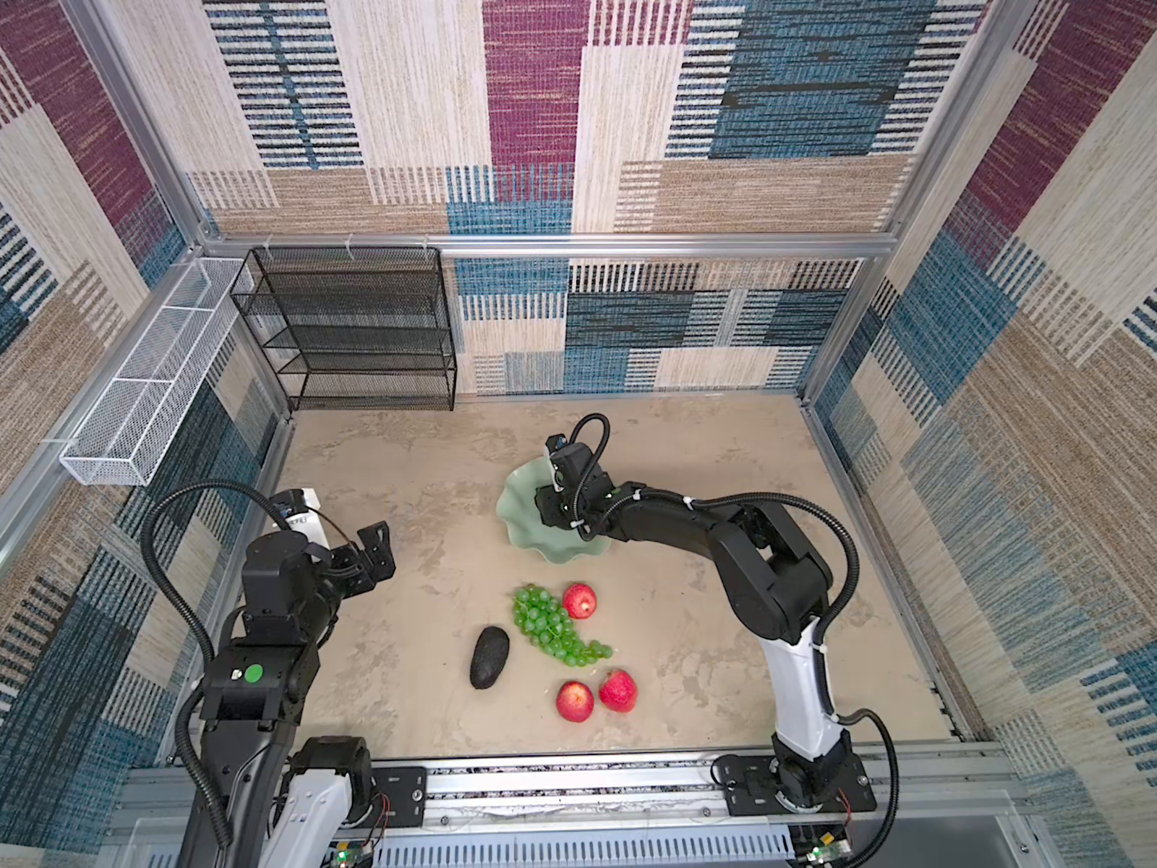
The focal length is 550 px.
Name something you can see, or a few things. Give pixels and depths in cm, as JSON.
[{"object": "red apple near grapes", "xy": [580, 600], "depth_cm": 88.0}, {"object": "black wire shelf rack", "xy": [340, 328], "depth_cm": 112.2}]
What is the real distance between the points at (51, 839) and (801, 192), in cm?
138.3
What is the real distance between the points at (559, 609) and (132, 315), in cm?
77.7
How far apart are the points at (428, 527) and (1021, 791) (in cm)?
96.0
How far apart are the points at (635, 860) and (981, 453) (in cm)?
74.9
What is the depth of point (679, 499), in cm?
66.7
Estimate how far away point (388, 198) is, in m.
0.914
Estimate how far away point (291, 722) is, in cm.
48.8
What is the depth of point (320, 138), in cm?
83.2
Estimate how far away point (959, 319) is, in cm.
83.4
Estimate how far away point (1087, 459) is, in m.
0.647
